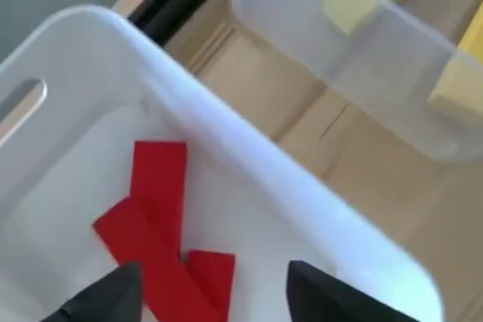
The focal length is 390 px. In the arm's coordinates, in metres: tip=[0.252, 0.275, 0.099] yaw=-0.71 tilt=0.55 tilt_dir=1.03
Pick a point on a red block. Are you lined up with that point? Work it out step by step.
Red block: pixel (185, 311)
Spot straight below the gripper: (225, 284)
Gap right in the picture: about -0.020 m
Gap up in the picture: about -0.013 m
Picture right, in the arm's axes = (cos(yaw), sin(yaw)) = (cos(-0.71), sin(-0.71)) = (0.758, -0.652)
Picture up, in the arm's axes = (-sin(yaw), cos(yaw)) = (0.652, 0.758)
Move = gap right * picture right + gap up * picture up = -0.020 * (0.758, -0.652) + (-0.013) * (0.652, 0.758) = (-0.024, 0.003) m
Target = tip + move = (0.252, 0.275) + (-0.024, 0.003) = (0.228, 0.278) m
Length of the move = sqrt((-0.024)^2 + 0.003^2) = 0.024 m
Lined up (within 0.02 m)? 0.024 >= 0.02, so no
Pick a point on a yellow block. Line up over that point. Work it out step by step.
Yellow block: pixel (468, 94)
Spot straight below the gripper: (225, 284)
Gap right in the picture: about 0.104 m
Gap up in the picture: about 0.077 m
Picture right, in the arm's axes = (cos(yaw), sin(yaw)) = (cos(-0.71), sin(-0.71)) = (0.758, -0.652)
Picture up, in the arm's axes = (-sin(yaw), cos(yaw)) = (0.652, 0.758)
Move = gap right * picture right + gap up * picture up = 0.104 * (0.758, -0.652) + 0.077 * (0.652, 0.758) = (0.129, -0.009) m
Target = tip + move = (0.252, 0.275) + (0.129, -0.009) = (0.381, 0.266) m
Length of the move = sqrt(0.129^2 + (-0.009)^2) = 0.129 m
Lined up before moving (within 0.02 m)? 0.129 >= 0.02, so no
